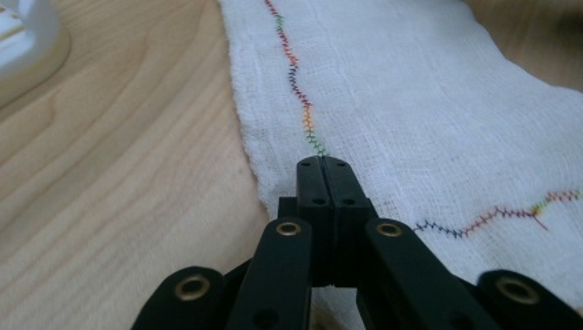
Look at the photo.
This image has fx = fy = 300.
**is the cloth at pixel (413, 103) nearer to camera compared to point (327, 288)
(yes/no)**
No.

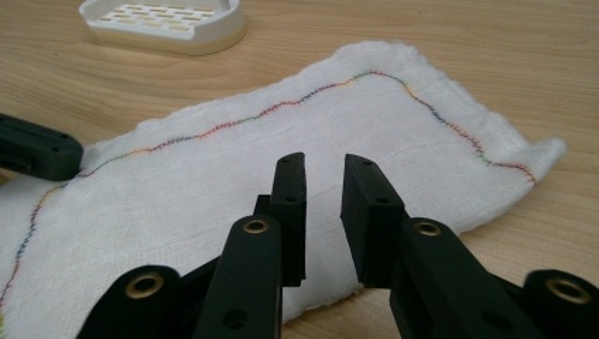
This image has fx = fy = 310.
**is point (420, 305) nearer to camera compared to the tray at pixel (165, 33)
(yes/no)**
Yes.

